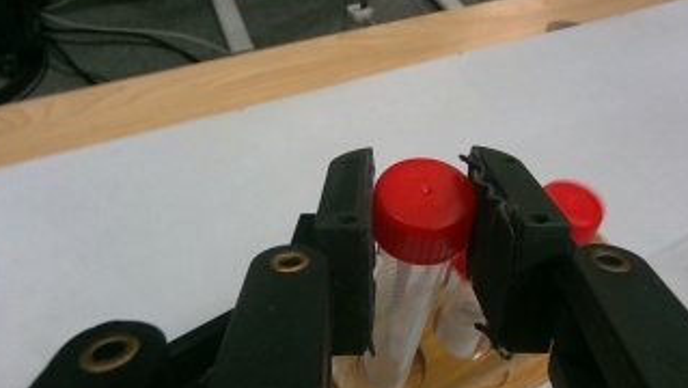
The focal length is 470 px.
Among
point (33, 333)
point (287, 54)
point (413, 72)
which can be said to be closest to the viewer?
point (33, 333)

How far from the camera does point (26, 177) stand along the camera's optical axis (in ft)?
1.051

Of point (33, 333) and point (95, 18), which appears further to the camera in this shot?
point (95, 18)

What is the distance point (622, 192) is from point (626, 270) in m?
0.301

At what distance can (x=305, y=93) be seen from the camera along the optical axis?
375mm

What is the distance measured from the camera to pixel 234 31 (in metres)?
1.470

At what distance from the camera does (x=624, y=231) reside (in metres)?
0.292

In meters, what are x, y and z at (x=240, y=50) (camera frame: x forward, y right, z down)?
(1.413, -0.308, -0.431)

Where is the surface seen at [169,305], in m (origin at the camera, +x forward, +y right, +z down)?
(0.264, -0.094, 0.060)

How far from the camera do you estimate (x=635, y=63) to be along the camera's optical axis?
406 millimetres

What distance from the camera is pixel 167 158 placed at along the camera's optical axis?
332 millimetres

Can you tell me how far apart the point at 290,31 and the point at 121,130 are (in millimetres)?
1237

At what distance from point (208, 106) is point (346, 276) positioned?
0.356 metres

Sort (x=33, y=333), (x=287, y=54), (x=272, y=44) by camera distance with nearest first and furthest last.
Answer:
(x=33, y=333)
(x=287, y=54)
(x=272, y=44)

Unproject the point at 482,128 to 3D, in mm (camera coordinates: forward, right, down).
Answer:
(353, 107, -51)

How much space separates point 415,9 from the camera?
160.3 centimetres

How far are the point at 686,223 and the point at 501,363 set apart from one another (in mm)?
224

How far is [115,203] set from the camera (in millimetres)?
307

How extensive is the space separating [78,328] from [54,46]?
1507 millimetres

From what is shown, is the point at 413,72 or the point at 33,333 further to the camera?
the point at 413,72

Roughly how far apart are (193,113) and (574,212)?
32.6 cm

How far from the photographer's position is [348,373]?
0.511 feet

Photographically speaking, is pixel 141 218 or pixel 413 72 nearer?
pixel 141 218
